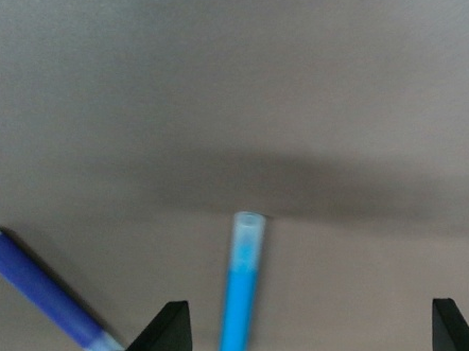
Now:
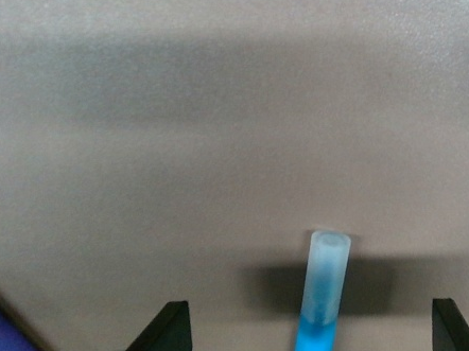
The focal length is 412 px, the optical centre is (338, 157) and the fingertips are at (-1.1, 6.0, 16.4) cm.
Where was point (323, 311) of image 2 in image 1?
[245, 265]
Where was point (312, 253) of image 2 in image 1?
[234, 227]
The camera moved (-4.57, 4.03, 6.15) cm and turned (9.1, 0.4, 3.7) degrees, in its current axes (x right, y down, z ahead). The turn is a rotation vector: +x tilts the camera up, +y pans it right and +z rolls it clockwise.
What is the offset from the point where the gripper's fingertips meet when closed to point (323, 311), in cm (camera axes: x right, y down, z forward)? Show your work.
Same point in image 1: (245, 265)
Lens distortion: small
Without the rotation = (245, 265) rotated by (-9.1, -0.4, -3.7) degrees = (246, 345)
Parallax in x = 246 − 323 = -77 px
Pixels from centre = 246 − 338 = -92 px
Depth = (focal length × move right − pixels from centre × move ahead) ÷ parallax = (412 × (-4.57) − (-92) × 6.15) ÷ (-77) = (-1882.84 − (-565.8)) ÷ (-77) = -1317.04 ÷ (-77) = 17.1 cm
Right of the camera = (x − centre x) × depth ÷ focal length = (323 − 338) × 17.1 ÷ 412 = -0.6 cm
Down from the camera = (y − centre y) × depth ÷ focal length = (311 − 157) × 17.1 ÷ 412 = 6.4 cm
Offset = (right, down, depth) − fingertips = (-0.6, 6.4, 17.1) − (-1.1, 6.0, 16.4) = (0.5, 0.4, 0.7) cm
If I closed now, would that point be between the fingertips? maybe
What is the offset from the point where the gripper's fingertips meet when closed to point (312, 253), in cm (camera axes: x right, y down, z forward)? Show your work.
Same point in image 1: (234, 227)
Lens distortion: small
Without the rotation = (234, 227) rotated by (-9.1, -0.4, -3.7) degrees = (234, 304)
Parallax in x = 234 − 312 = -78 px
Pixels from centre = 234 − 338 = -104 px
Depth = (focal length × move right − pixels from centre × move ahead) ÷ parallax = (412 × (-4.57) − (-104) × 6.15) ÷ (-78) = (-1882.84 − (-639.6)) ÷ (-78) = -1243.24 ÷ (-78) = 15.9 cm
Right of the camera = (x − centre x) × depth ÷ focal length = (312 − 338) × 15.9 ÷ 412 = -1.0 cm
Down from the camera = (y − centre y) × depth ÷ focal length = (253 − 157) × 15.9 ÷ 412 = 3.7 cm
Offset = (right, down, depth) − fingertips = (-1.0, 3.7, 15.9) − (-1.1, 6.0, 16.4) = (0.1, -2.3, -0.5) cm
If I closed now, would that point be between the fingertips? no
